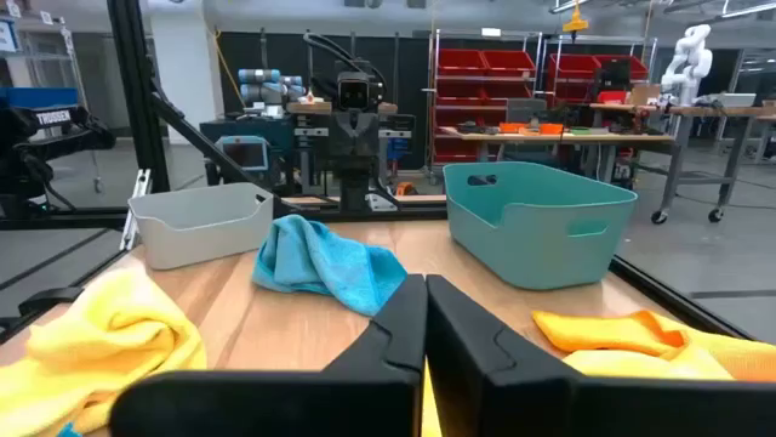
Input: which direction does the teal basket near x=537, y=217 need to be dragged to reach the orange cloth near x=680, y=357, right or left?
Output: right
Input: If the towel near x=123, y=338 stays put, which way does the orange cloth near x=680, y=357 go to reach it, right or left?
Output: left
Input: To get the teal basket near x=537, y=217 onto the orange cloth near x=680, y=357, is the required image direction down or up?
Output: down
